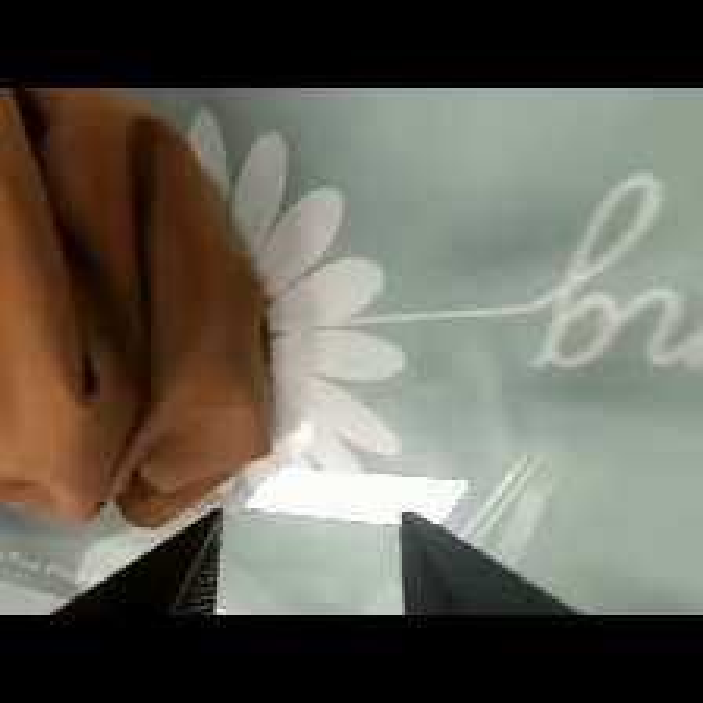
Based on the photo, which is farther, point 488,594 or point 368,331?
point 368,331

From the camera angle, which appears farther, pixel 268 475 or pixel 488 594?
pixel 268 475

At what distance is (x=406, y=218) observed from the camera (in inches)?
7.05

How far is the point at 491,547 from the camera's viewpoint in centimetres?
20.7

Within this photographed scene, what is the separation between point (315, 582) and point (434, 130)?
163 mm

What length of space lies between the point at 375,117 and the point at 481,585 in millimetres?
111

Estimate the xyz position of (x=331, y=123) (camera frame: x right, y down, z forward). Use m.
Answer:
(0.007, -0.067, 0.181)

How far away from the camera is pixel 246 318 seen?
0.211 m

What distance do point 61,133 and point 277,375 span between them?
9.2 cm

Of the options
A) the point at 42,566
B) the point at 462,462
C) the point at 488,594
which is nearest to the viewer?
the point at 488,594

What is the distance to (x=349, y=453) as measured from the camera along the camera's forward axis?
22.5cm

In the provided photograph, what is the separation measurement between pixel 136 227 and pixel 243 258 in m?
0.032

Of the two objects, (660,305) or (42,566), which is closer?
(660,305)

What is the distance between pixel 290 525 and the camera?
25.7 centimetres

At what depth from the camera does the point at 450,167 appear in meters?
0.168

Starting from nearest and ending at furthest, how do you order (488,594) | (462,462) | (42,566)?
1. (488,594)
2. (462,462)
3. (42,566)

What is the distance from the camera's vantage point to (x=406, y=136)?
17.1 centimetres

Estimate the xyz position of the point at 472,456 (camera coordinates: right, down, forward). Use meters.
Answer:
(0.046, 0.018, 0.197)

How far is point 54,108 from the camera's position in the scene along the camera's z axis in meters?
0.186

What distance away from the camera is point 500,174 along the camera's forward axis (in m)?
0.161

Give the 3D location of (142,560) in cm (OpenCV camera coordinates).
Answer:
(-3.5, 3.7, 15.6)

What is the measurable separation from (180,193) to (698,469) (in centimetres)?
14.6
